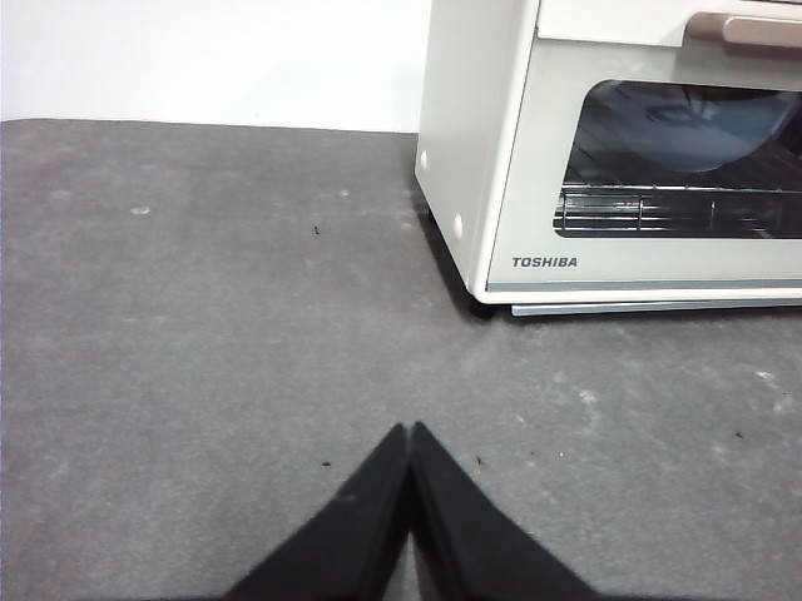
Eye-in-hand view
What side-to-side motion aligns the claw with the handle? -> The off-center distance of the handle from the gripper centerline is 13.8 centimeters right.
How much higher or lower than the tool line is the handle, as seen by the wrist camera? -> Seen from the wrist camera, the handle sits off the gripper axis vertically, at 9.6 centimeters up.
